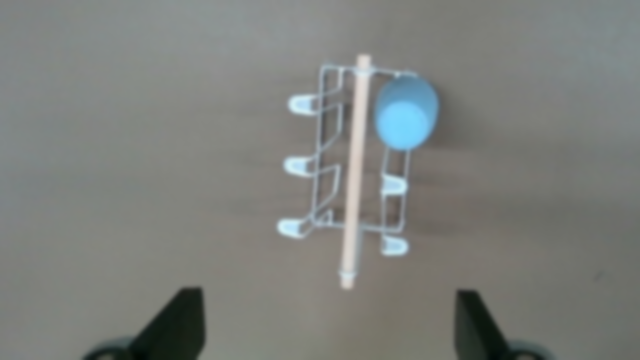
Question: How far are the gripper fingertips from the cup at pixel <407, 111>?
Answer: 302 mm

